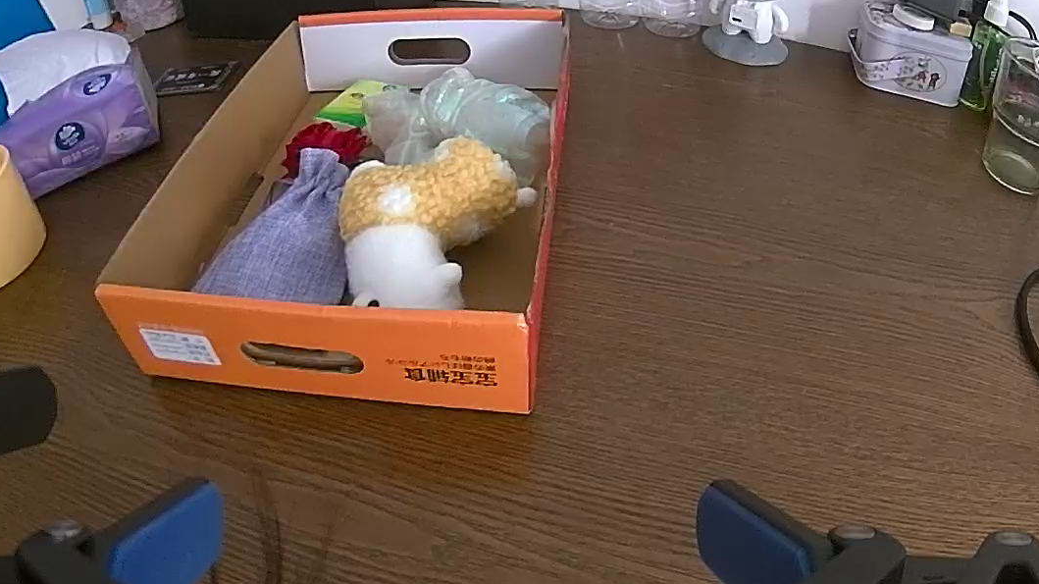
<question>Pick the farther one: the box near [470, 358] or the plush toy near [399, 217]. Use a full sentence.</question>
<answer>Of the box near [470, 358] and the plush toy near [399, 217], the one with the larger depth is the plush toy.</answer>
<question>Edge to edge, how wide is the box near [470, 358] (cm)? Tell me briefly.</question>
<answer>The box near [470, 358] is roughly 23.9 cm across.</answer>
